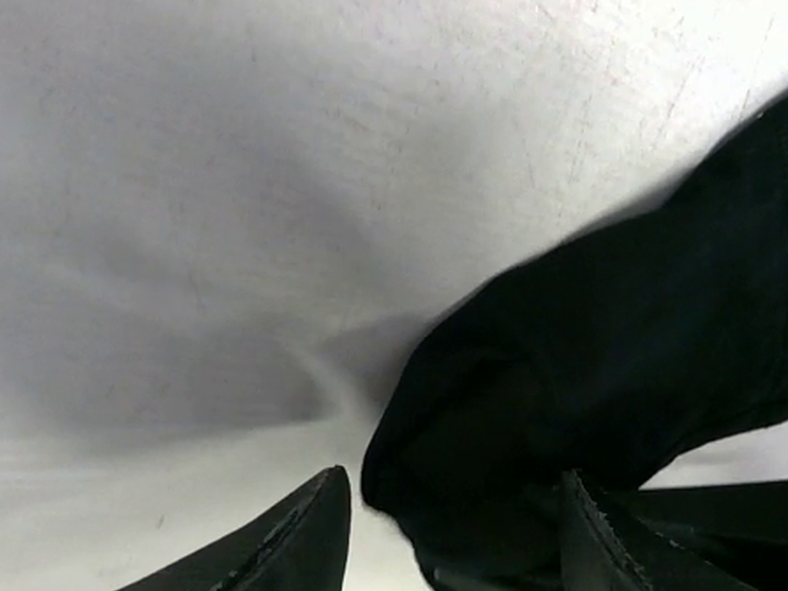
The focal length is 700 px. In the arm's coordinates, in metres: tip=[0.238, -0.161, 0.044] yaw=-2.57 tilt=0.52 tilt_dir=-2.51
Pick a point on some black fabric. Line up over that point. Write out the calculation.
Black fabric: pixel (672, 330)
Going straight down, the gripper lands at: (405, 403)
Error right in the picture ≈ 0.075 m
Error up in the picture ≈ -0.004 m
Picture right, in the arm's axes = (cos(yaw), sin(yaw)) = (cos(-2.57), sin(-2.57)) = (-0.841, -0.541)
Picture up, in the arm's axes = (-sin(yaw), cos(yaw)) = (0.541, -0.841)
Move = error right × picture right + error up × picture up = 0.075 × (-0.841, -0.541) + (-0.004) × (0.541, -0.841) = (-0.065, -0.037) m
Goal = tip + move = (0.238, -0.161) + (-0.065, -0.037) = (0.173, -0.198) m
Length of the move = √((-0.065)² + (-0.037)²) = 0.075 m
Lined up before moving (within 0.02 m)? 0.075 ≥ 0.02, so no
